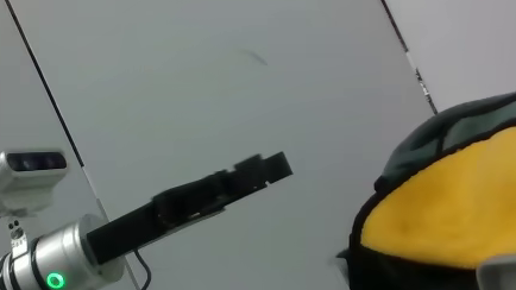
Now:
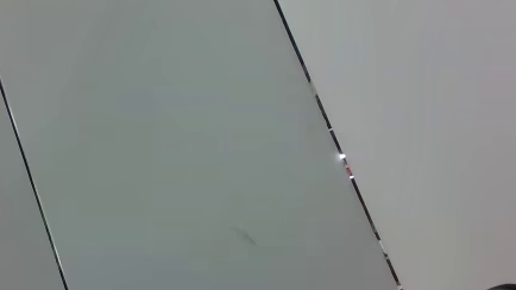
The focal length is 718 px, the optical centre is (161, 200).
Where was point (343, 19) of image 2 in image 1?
out of view
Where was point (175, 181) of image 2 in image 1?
[172, 4]
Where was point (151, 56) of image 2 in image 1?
out of view
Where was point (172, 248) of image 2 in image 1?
[176, 80]
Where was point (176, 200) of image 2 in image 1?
[175, 26]
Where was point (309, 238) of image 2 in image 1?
[325, 52]
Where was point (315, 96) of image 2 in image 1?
out of view
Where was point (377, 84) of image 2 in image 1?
out of view
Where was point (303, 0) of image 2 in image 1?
out of view
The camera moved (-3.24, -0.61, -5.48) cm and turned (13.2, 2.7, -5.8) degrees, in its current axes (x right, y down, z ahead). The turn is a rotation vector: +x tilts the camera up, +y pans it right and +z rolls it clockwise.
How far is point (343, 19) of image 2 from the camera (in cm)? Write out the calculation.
In image 1: out of view, so can't triangulate
Depth ≈ 92.8 cm
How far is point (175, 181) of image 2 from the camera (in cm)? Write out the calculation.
In image 1: (172, 4)
Lens distortion: small
Without the rotation = (172, 4) rotated by (-13.2, -2.7, 5.8) degrees = (149, 174)
Parallax in x = 149 - 175 = -26 px
Pixels from centre = 149 - 161 = -12 px
Depth = (focal length × move right - pixels from centre × move ahead) / parallax = (718 × (-3.24) - (-12) × (-5.48)) / (-26) = (-2326.32 - 65.76) / (-26) = -2392.08 / (-26) = 92.0 cm
